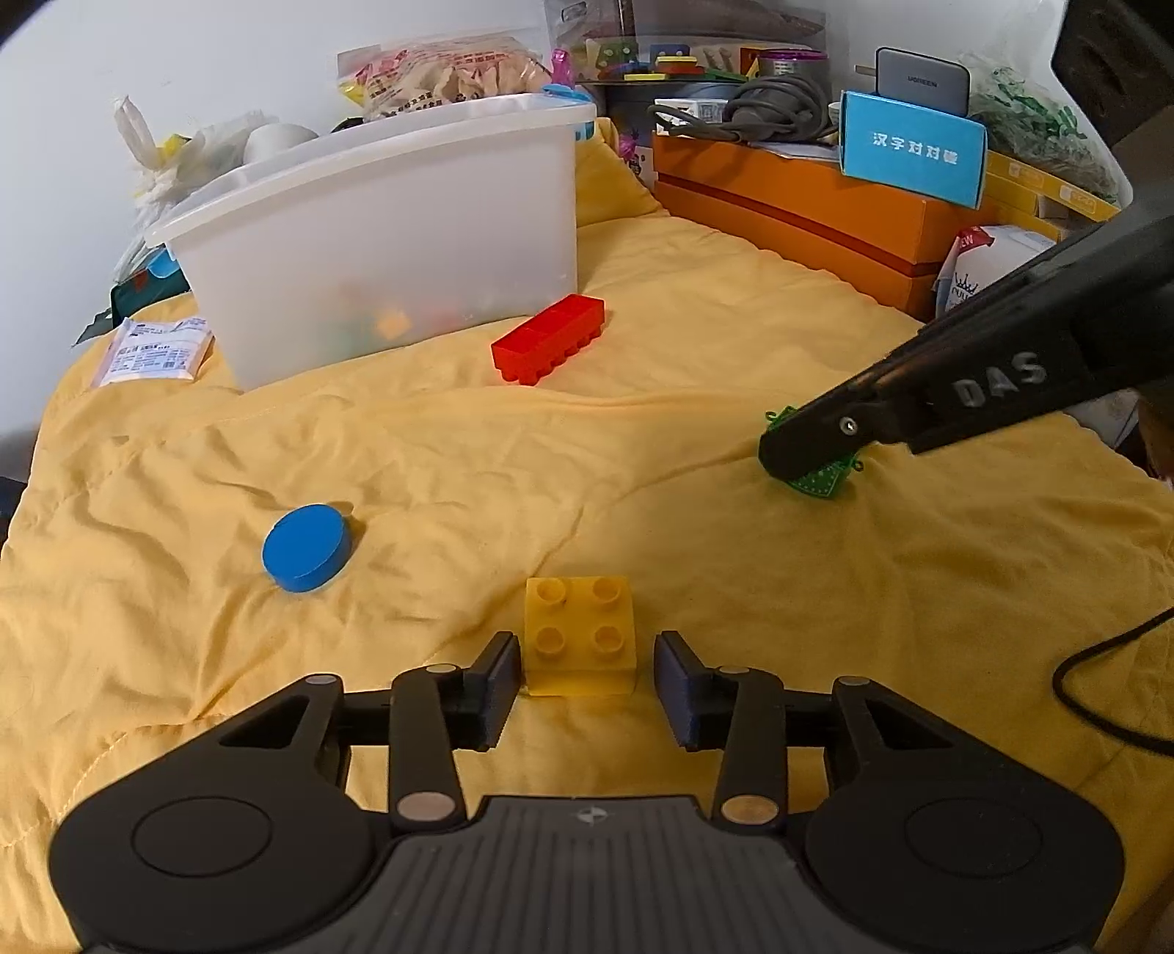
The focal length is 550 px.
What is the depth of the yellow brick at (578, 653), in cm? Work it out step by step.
True size ≈ 3.4 cm
Endpoints: (578, 577), (579, 698)
Size in pixels = √((579 − 578)² + (698 − 577)²) = 121 px
Distance from the camera = focal length × true size / size in pixels = 550 × 3.4 / 121 = 15.5 cm
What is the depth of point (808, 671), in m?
0.153
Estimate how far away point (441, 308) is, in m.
0.313
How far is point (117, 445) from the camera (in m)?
0.262
